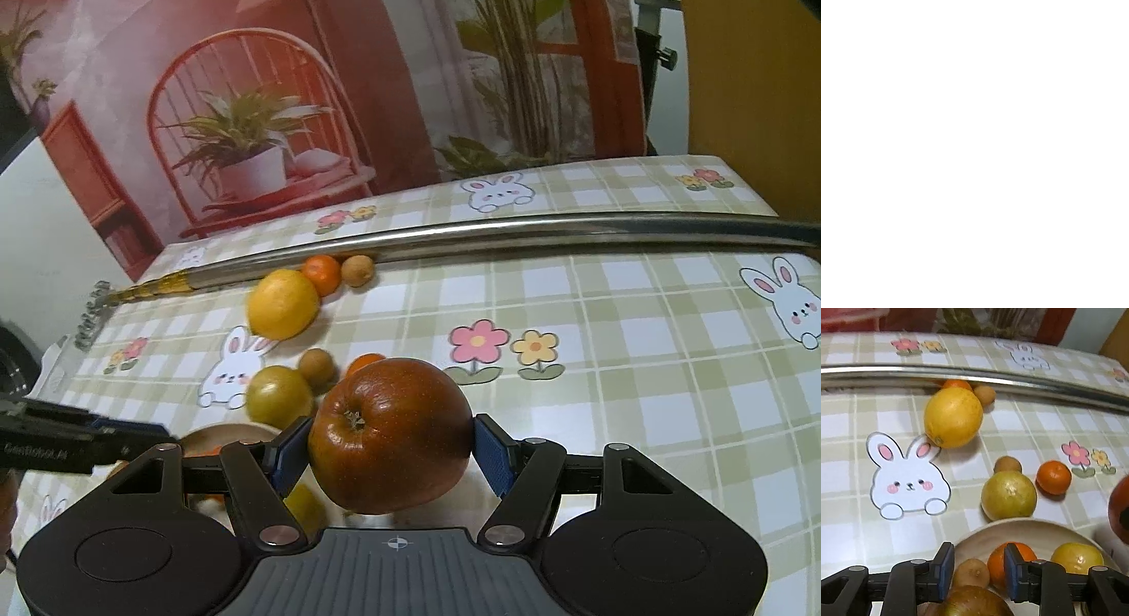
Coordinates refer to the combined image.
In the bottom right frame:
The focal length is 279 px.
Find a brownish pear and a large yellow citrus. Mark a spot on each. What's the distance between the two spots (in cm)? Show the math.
Brownish pear: pixel (970, 608), depth ~ 13.5 cm
Large yellow citrus: pixel (954, 416), depth ~ 24.2 cm
Gap in the image plane ~ 12.5 cm
Depth gap = 24.2 - 13.5 = 10.7 cm
Straight-line distance = sqrt(gap in the image plane**2 + depth gap**2) = sqrt(12.5**2 + 10.7**2) = 16.5 cm
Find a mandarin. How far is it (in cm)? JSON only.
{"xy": [995, 562], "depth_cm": 19.4}
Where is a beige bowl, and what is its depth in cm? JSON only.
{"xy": [1020, 528], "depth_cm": 22.2}
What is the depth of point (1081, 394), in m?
0.380
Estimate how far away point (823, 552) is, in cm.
18.6
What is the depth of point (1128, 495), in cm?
20.5
